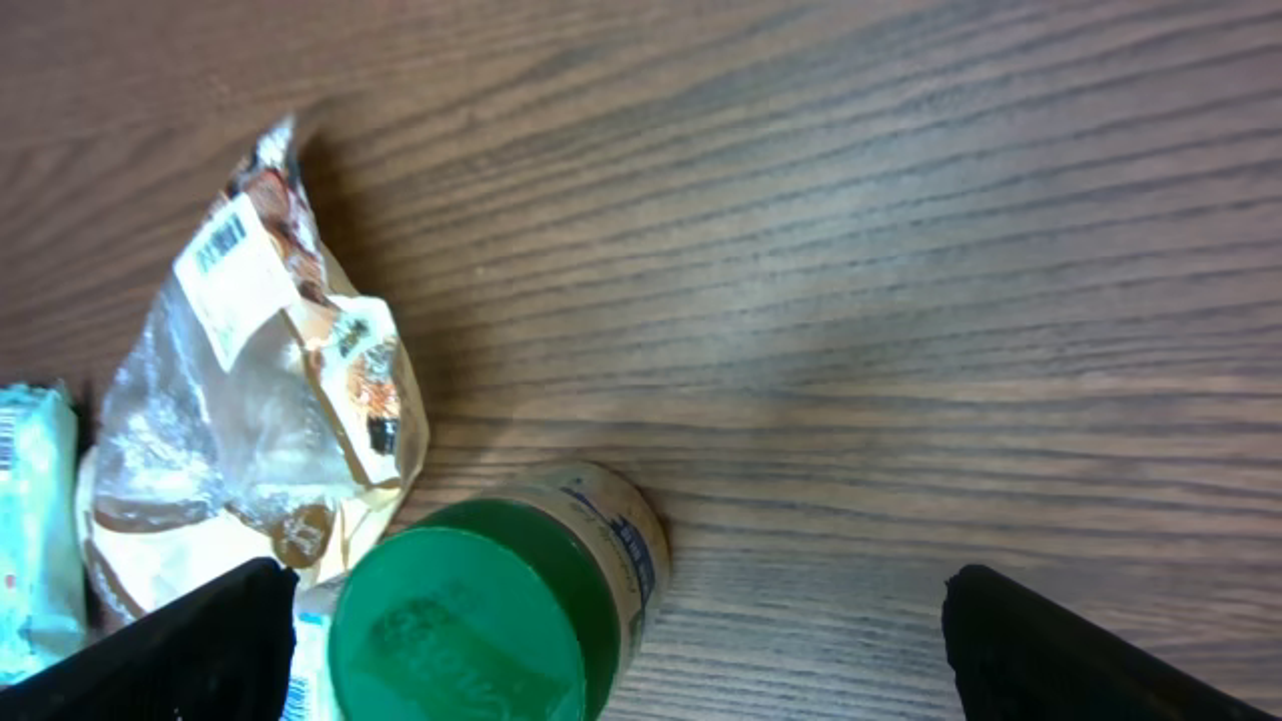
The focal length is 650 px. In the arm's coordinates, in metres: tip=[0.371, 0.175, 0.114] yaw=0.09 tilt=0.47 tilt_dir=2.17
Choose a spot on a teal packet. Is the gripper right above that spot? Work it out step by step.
Teal packet: at (43, 573)
Where the gripper would land: (726, 458)
Offset right in the picture ≈ -0.276 m
Offset up in the picture ≈ -0.059 m
Picture right, in the arm's axes = (cos(yaw), sin(yaw)) = (cos(0.09), sin(0.09)) = (0.996, 0.090)
Picture up, in the arm's axes = (-sin(yaw), cos(yaw)) = (-0.090, 0.996)
Move = offset right * picture right + offset up * picture up = -0.276 * (0.996, 0.090) + (-0.059) * (-0.090, 0.996) = (-0.270, -0.084) m
Goal = tip + move = (0.371, 0.175) + (-0.270, -0.084) = (0.101, 0.091) m
Distance to move = sqrt((-0.270)^2 + (-0.084)^2) = 0.283 m
Lined up (within 0.02 m)? 0.283 >= 0.02, so no
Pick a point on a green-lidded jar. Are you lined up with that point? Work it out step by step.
Green-lidded jar: at (501, 601)
Where the gripper would land: (726, 458)
Offset right in the picture ≈ -0.040 m
Offset up in the picture ≈ -0.019 m
Picture right, in the arm's axes = (cos(yaw), sin(yaw)) = (cos(0.09), sin(0.09)) = (0.996, 0.090)
Picture up, in the arm's axes = (-sin(yaw), cos(yaw)) = (-0.090, 0.996)
Move = offset right * picture right + offset up * picture up = -0.040 * (0.996, 0.090) + (-0.019) * (-0.090, 0.996) = (-0.038, -0.023) m
Goal = tip + move = (0.371, 0.175) + (-0.038, -0.023) = (0.333, 0.152) m
Distance to move = sqrt((-0.038)^2 + (-0.023)^2) = 0.044 m
Lined up (within 0.02 m)? 0.044 >= 0.02, so no
